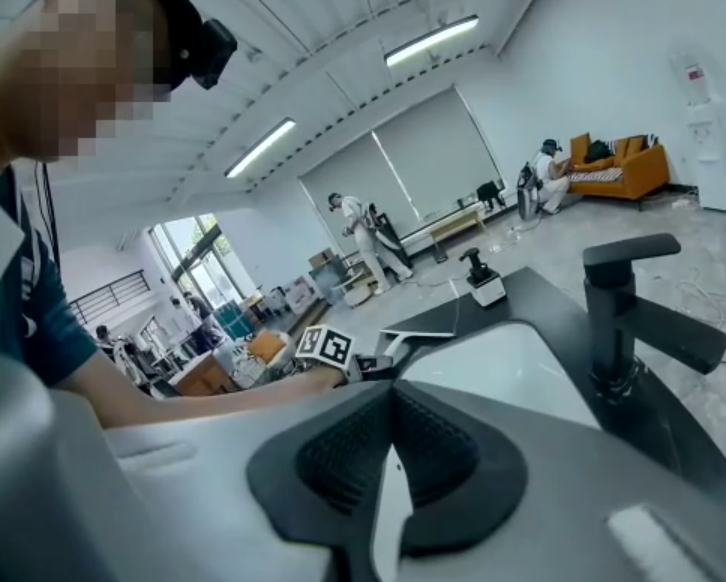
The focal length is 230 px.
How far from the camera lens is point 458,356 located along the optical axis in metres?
0.452

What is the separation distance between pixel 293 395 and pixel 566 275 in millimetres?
2111

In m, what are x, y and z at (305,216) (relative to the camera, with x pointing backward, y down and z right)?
(-4.742, -1.599, -1.283)

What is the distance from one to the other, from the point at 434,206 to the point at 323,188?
7.831 feet

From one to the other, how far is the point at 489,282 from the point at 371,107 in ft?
15.268

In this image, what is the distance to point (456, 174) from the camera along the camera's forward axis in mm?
3896

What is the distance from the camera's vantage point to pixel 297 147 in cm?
391.3

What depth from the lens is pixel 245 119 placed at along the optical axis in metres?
2.155

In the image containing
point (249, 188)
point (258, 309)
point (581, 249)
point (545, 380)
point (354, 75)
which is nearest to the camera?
point (545, 380)

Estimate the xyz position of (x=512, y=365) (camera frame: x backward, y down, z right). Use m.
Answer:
(-0.354, 0.142, 0.268)

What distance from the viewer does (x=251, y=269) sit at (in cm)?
549.7

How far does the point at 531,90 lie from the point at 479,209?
8.118ft

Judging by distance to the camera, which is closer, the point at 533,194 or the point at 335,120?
the point at 533,194

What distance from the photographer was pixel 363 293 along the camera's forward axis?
12.806ft

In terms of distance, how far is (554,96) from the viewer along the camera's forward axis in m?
2.034

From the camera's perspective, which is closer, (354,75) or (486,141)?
(354,75)

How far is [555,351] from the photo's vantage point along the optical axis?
1.001 feet

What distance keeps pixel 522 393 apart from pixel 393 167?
15.196ft

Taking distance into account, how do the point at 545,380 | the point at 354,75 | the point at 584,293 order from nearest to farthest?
the point at 545,380 < the point at 584,293 < the point at 354,75

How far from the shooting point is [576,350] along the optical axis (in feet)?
0.895

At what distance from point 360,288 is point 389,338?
10.785 ft

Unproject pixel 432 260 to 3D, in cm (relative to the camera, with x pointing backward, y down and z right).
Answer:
(-376.9, -52.7, 120.9)
